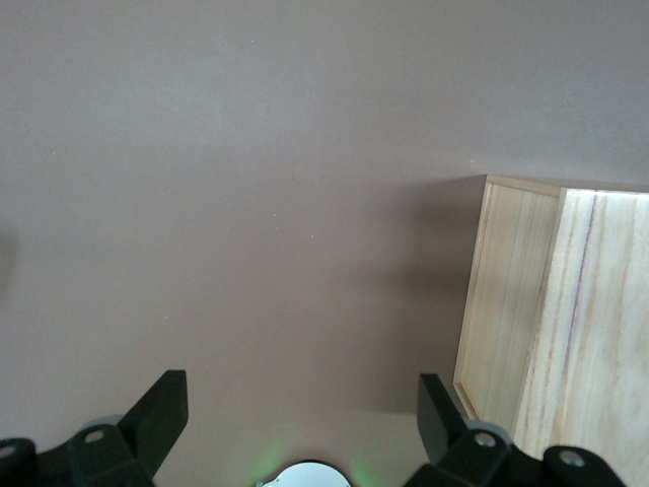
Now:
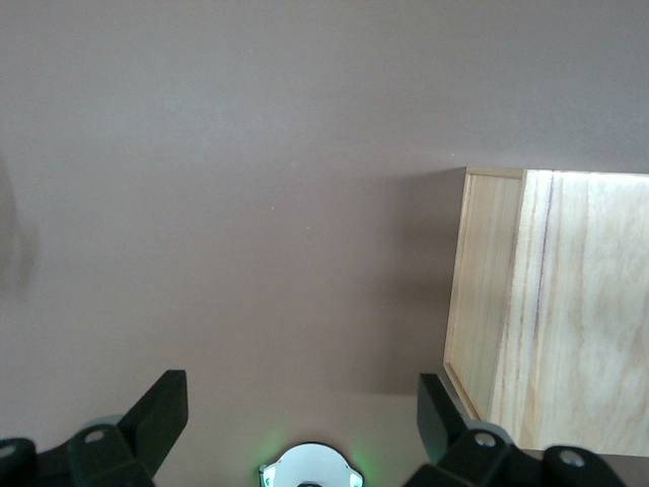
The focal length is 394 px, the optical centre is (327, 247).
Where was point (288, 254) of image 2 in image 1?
[290, 264]
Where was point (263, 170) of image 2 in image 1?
[264, 174]
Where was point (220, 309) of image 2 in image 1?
[216, 321]
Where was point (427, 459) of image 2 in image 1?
on the gripper
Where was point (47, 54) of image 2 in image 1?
[24, 39]
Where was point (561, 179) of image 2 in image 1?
[604, 199]
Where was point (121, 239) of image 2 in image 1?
[109, 245]
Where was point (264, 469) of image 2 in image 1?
[260, 486]
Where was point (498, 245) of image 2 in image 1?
[525, 267]
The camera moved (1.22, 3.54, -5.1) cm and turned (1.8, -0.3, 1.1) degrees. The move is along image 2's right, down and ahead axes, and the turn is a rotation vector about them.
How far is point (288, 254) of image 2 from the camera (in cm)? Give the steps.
Match in image 1: (290, 264)
Lens distortion: small
Corrected for the turn = (290, 264) rotated by (-1.8, 0.3, -1.1) degrees = (292, 277)
Shift in y = 277 - 254 = 23 px
Pixels from centre = 277 - 247 = 30 px
Depth = (focal length · move down - pixels from centre · move ahead) / shift = (394 · 3.54 - 30 · (-5.1)) / 23 = (1394.76 - (-153)) / 23 = 1547.76 / 23 = 67.3 cm
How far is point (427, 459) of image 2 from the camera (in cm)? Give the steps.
Match in image 1: it moves with the camera, so can't triangulate
Depth by eye ≈ 74.2 cm
